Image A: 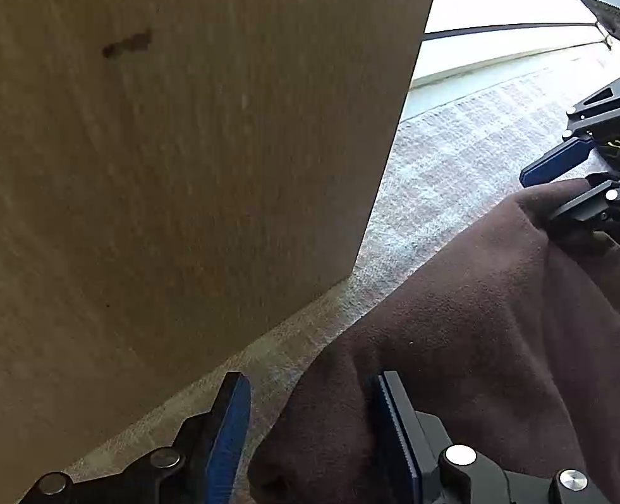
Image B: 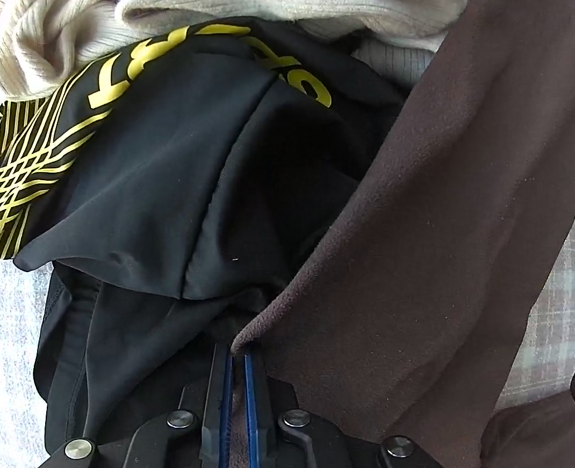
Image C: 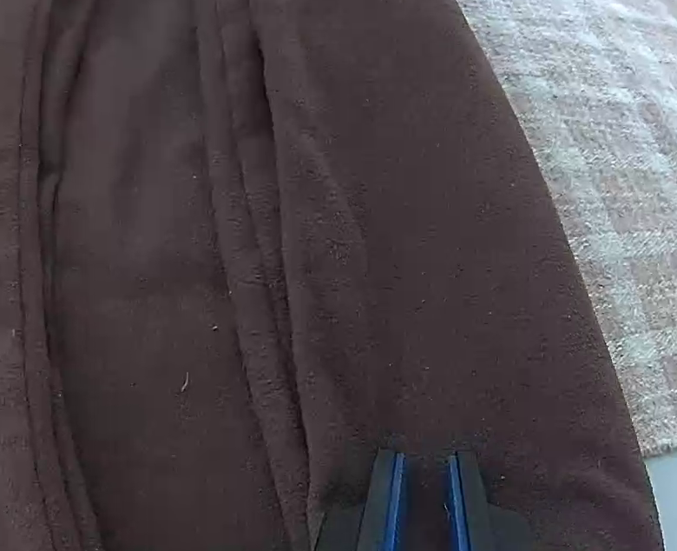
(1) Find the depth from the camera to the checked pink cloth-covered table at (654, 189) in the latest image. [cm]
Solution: 19.0 centimetres.
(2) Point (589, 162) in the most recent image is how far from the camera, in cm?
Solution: 18.9 centimetres.
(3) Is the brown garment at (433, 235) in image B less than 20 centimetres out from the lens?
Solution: Yes.
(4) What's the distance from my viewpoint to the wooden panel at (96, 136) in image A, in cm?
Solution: 5.6 centimetres.
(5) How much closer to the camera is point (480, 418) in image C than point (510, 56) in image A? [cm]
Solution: 24.9 centimetres.
